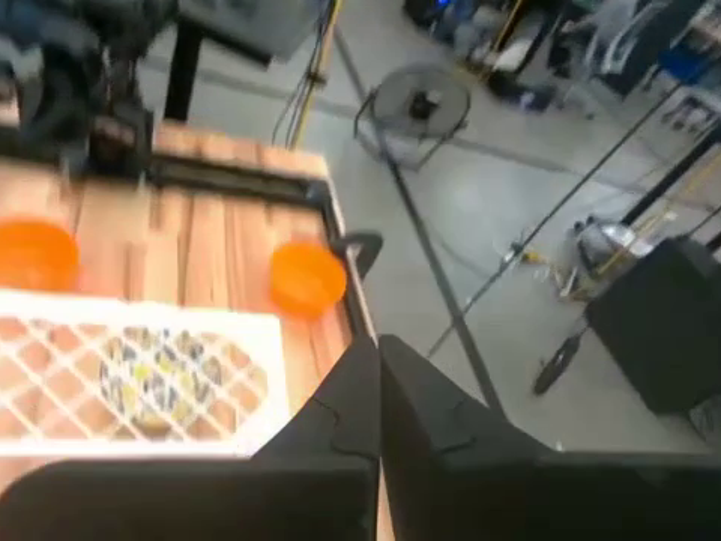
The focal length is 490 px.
Operator: Estimate, in the real 3D scene, the distance from point (107, 382) to point (457, 143).
Robot: 3.32 m
Operator: 2 m — is point (421, 209) closer than that to the camera? Return a boolean.
Robot: false
Operator: Who's closer to the camera, point (107, 382) or point (17, 157)?
Robot: point (107, 382)
Operator: Give me the depth of point (457, 143).
Robot: 3.45 m
Operator: Please report the distance between the lens and point (508, 33).
Robot: 4.61 m
Operator: Is point (536, 116) nearer to the point the photo was taken from than point (556, 377)? Return a boolean.
Robot: false
